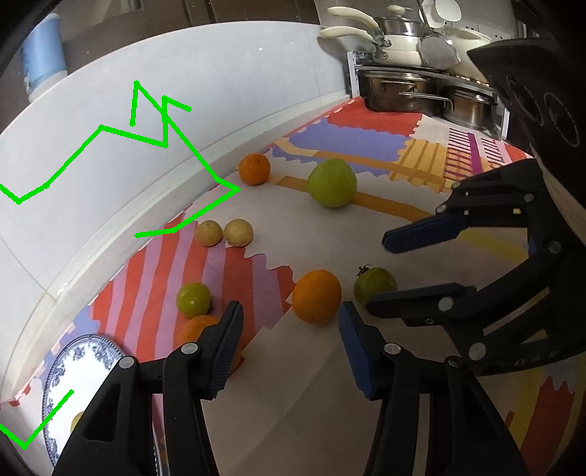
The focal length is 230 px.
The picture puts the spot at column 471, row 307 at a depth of three inches.
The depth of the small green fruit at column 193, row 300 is six inches.
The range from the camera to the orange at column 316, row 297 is five inches.
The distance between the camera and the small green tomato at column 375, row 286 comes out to five inches.
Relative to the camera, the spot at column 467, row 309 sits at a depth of three inches.
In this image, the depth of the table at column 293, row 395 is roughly four inches.
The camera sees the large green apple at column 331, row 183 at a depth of eight inches.
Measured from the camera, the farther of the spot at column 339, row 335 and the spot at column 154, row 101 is the spot at column 154, row 101.
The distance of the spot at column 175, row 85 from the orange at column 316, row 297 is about eleven inches.
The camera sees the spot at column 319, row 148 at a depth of thirteen inches.
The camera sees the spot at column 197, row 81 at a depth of eight inches.
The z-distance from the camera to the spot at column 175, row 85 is eight inches.
